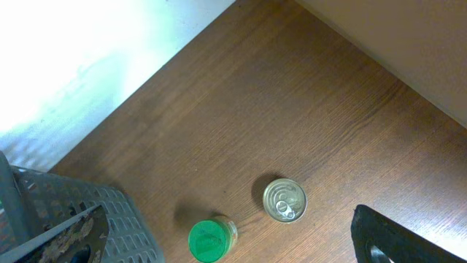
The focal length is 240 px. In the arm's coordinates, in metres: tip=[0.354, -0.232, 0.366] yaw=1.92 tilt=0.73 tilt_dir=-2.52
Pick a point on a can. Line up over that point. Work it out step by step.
Can: pixel (284, 200)
Where the gripper would land: (277, 200)
Gap right in the image ≈ 0.012 m
Gap up in the image ≈ 0.001 m
Image right, in the arm's axes = (cos(yaw), sin(yaw)) = (cos(1.92), sin(1.92)) = (-0.342, 0.940)
Image up, in the arm's axes = (-sin(yaw), cos(yaw)) = (-0.940, -0.342)
Move = gap right × image right + gap up × image up = 0.012 × (-0.342, 0.940) + 0.001 × (-0.940, -0.342) = (-0.005, 0.011) m
Target = tip + move = (0.354, -0.232) + (-0.005, 0.011) = (0.349, -0.221) m
Distance to move = √((-0.005)² + 0.011²) = 0.012 m
Lined up before the move (within 0.02 m)? 0.012 < 0.02, so yes
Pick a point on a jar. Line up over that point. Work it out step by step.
Jar: pixel (210, 239)
Where the gripper would land: (277, 200)
Gap right in the image ≈ -0.105 m
Gap up in the image ≈ -0.060 m
Image right, in the arm's axes = (cos(yaw), sin(yaw)) = (cos(1.92), sin(1.92)) = (-0.342, 0.940)
Image up, in the arm's axes = (-sin(yaw), cos(yaw)) = (-0.940, -0.342)
Move = gap right × image right + gap up × image up = -0.105 × (-0.342, 0.940) + (-0.060) × (-0.940, -0.342) = (0.092, -0.078) m
Target = tip + move = (0.354, -0.232) + (0.092, -0.078) = (0.446, -0.310) m
Distance to move = √(0.092² + (-0.078)²) = 0.121 m
Lined up before the move (within 0.02 m)? 0.121 ≥ 0.02, so no
